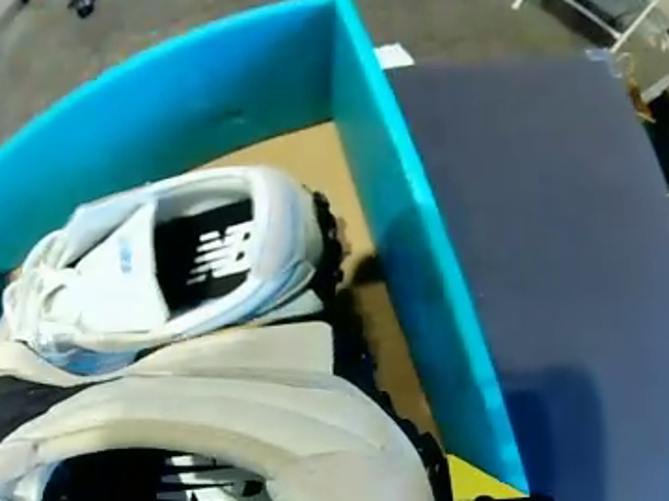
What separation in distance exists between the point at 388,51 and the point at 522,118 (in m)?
1.008

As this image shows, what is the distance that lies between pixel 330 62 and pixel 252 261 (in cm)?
13.5

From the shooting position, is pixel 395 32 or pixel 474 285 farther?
pixel 395 32

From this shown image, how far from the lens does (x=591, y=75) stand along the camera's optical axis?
323 mm

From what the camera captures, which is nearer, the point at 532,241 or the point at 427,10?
the point at 532,241

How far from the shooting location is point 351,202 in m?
0.292

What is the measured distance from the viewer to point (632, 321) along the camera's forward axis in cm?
27.6

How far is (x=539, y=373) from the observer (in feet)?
0.891

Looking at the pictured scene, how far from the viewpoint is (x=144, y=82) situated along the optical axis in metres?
0.183

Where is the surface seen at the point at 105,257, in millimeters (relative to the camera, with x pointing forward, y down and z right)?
(195, -1, -130)

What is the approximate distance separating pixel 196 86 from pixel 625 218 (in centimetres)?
36.4

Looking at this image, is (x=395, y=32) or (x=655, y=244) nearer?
(x=655, y=244)

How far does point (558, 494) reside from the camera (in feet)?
0.822

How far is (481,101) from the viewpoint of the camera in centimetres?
31.4

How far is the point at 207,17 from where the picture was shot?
1.205m

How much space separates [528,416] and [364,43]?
288mm

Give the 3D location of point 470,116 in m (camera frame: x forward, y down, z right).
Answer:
(0.311, -0.120, 0.111)
